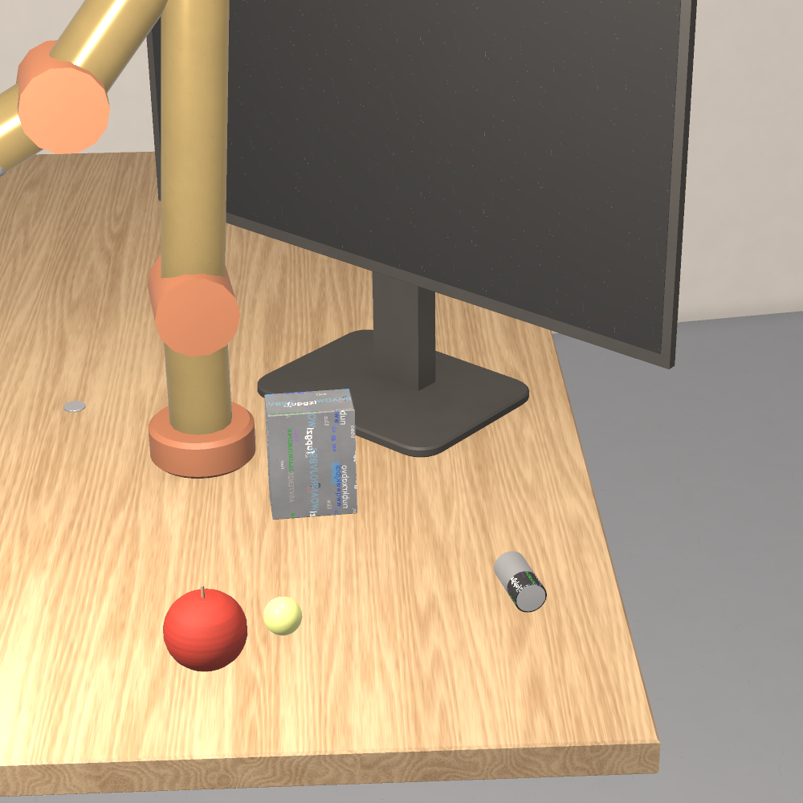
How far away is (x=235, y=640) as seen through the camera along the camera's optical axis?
1.38m

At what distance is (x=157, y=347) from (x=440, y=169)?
398 millimetres

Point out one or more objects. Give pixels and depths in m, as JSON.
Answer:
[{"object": "battery", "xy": [519, 581], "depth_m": 1.459}, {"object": "monitor", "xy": [462, 181], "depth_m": 1.634}]

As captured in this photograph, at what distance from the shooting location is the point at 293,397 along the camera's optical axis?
1.57 metres

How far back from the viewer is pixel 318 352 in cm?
185.4

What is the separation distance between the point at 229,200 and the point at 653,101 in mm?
517

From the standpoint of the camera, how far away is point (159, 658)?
1416 millimetres

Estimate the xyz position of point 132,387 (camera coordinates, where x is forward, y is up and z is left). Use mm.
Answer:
(1814, 13, 256)

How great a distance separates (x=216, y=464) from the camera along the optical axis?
164.9 cm

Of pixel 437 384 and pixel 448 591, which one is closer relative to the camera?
pixel 448 591

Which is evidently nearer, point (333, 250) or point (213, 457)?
point (213, 457)

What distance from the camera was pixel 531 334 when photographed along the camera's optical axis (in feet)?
6.27

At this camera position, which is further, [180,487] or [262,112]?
[262,112]

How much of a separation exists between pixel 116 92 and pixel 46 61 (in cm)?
225.1

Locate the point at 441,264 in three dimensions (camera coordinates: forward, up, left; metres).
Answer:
(1.687, 0.121, -0.035)

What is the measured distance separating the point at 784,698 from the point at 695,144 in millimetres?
1443

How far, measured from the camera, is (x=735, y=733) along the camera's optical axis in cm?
286.4

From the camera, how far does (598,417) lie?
12.390ft
